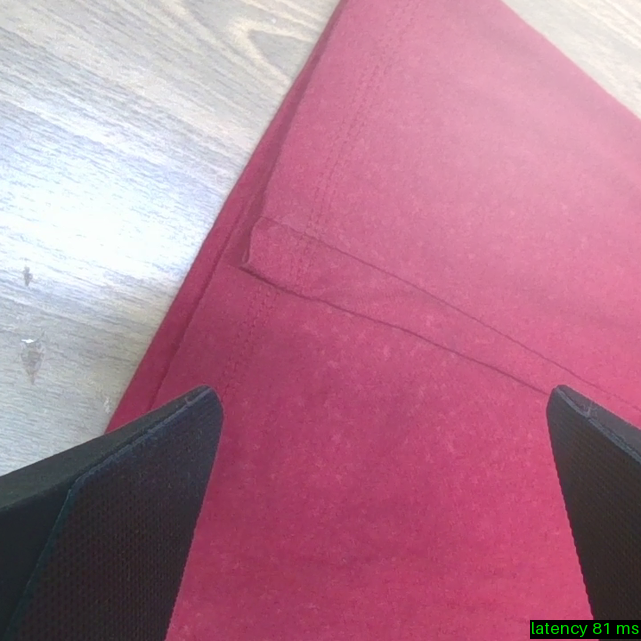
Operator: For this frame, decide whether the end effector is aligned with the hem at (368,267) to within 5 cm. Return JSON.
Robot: {"answer": true}
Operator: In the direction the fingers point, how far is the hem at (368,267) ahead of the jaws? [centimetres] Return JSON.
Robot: {"answer_cm": 8.2}
